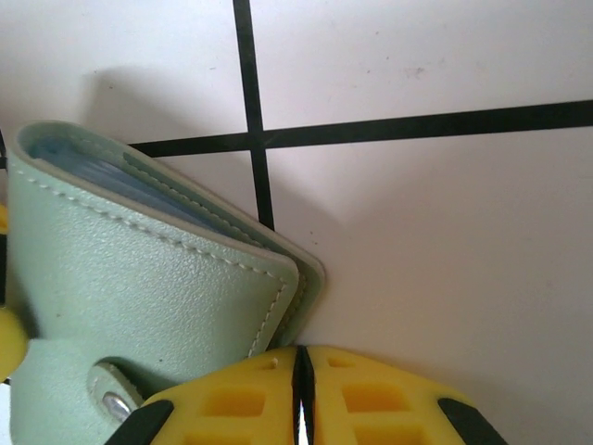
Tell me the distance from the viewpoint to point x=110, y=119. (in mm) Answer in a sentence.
Point x=110, y=119 has a depth from the camera of 97 mm.

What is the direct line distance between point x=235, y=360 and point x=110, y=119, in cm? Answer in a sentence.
Taking depth into account, point x=235, y=360 and point x=110, y=119 are 7 cm apart.

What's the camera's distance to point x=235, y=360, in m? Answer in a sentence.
In camera coordinates, point x=235, y=360 has a depth of 0.08 m.

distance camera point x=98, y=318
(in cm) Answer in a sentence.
The z-distance from the camera to point x=98, y=318 is 8 cm.

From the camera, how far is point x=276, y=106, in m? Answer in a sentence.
Along the camera's viewing axis, point x=276, y=106 is 0.08 m out.

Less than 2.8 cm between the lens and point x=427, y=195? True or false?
false

